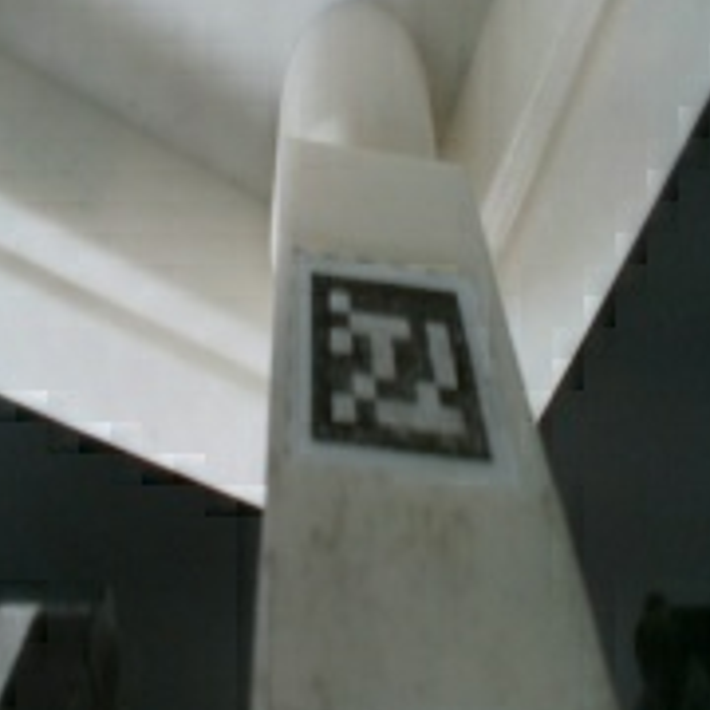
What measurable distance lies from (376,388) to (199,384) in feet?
0.224

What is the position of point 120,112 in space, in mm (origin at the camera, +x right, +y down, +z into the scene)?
(-52, -30, 136)

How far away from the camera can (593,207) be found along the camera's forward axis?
116mm

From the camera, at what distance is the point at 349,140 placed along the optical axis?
11.2cm

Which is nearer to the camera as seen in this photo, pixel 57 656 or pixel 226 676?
pixel 57 656

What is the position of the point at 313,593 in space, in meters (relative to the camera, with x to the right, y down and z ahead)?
(-0.004, 0.012, 0.056)

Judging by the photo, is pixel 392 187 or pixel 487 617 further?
pixel 392 187

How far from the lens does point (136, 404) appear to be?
0.132m

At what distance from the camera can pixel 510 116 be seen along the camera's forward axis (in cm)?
11.4

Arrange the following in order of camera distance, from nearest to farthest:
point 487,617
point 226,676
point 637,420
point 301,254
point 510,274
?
point 487,617 < point 301,254 < point 510,274 < point 637,420 < point 226,676

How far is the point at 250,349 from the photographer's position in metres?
0.129

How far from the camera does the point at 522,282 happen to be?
123 millimetres

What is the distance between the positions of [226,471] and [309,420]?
0.078 meters

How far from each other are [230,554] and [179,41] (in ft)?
0.331

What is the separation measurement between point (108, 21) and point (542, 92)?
3.43 inches

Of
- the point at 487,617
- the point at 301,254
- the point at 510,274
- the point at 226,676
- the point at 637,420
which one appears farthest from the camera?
the point at 226,676

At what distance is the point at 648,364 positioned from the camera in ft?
0.565

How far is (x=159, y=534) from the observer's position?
0.640 ft

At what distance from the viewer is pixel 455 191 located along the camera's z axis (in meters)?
0.099

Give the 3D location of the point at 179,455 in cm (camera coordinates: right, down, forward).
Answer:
(-3.9, 1.3, 13.8)

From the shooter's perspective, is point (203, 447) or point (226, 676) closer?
point (203, 447)

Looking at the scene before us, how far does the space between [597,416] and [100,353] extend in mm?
132

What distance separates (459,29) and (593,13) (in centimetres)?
3.4
